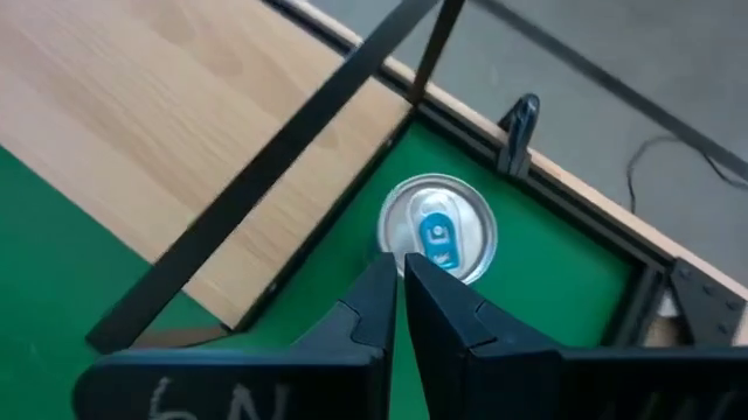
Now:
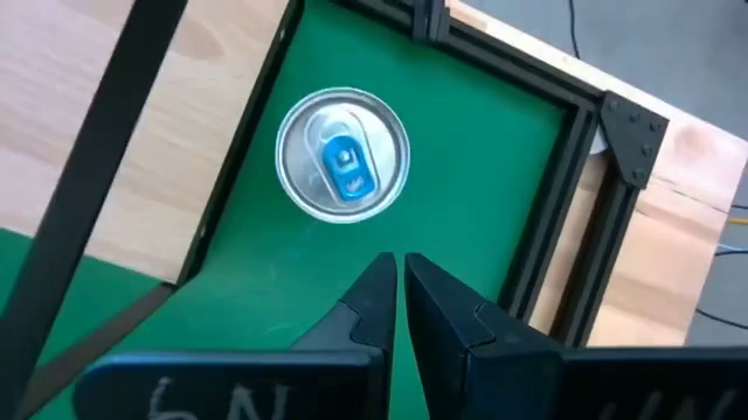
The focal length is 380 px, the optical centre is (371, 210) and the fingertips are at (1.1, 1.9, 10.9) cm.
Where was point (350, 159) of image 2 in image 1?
[442, 234]
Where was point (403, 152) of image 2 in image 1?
[490, 242]
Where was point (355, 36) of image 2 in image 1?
[445, 160]
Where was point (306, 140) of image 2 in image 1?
[409, 210]
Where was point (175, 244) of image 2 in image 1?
[247, 293]
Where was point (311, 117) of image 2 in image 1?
[417, 192]
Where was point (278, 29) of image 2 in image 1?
[388, 138]
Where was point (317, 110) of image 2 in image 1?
[422, 189]
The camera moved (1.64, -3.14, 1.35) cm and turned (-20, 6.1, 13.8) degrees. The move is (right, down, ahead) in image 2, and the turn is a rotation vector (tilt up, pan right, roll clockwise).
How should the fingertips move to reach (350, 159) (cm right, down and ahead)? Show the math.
In image 1: (442, 234)
Lens distortion: small
Without the rotation = (442, 234) rotated by (20, -6.1, -13.8) degrees = (390, 86)
Disparity in y = 86 − 159 = -73 px
Pixels from centre = 86 − 210 = -124 px
Depth = (focal length × move down − pixels from centre × move ahead) / disparity = (380 × (-3.14) − (-124) × 1.35) / (-73) = (-1193.2 − (-167.4)) / (-73) = -1025.8 / (-73) = 14.1 cm
Right of the camera = (x − centre x) × depth / focal length = (350 − 371) × 14.1 / 380 = -0.8 cm
Down from the camera = (y − centre y) × depth / focal length = (159 − 210) × 14.1 / 380 = -1.9 cm
From the fingertips = (right, down, depth) − fingertips = (-0.8, -1.9, 14.1) − (1.1, 1.9, 10.9) = (-1.9, -3.8, 3.2) cm
Would the fingertips close on that exact spot? no
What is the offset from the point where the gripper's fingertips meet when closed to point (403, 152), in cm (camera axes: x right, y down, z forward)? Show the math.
In image 1: (490, 242)
Lens distortion: small
Without the rotation = (490, 242) rotated by (20, -6.1, -13.8) degrees = (439, 83)
Disparity in y = 83 − 152 = -69 px
Pixels from centre = 83 − 210 = -127 px
Depth = (focal length × move down − pixels from centre × move ahead) / disparity = (380 × (-3.14) − (-127) × 1.35) / (-69) = (-1193.2 − (-171.45)) / (-69) = -1021.75 / (-69) = 14.8 cm
Right of the camera = (x − centre x) × depth / focal length = (403 − 371) × 14.8 / 380 = 1.2 cm
Down from the camera = (y − centre y) × depth / focal length = (152 − 210) × 14.8 / 380 = -2.3 cm
From the fingertips = (right, down, depth) − fingertips = (1.2, -2.3, 14.8) − (1.1, 1.9, 10.9) = (0.1, -4.2, 3.9) cm
Would the fingertips close on that exact spot? no
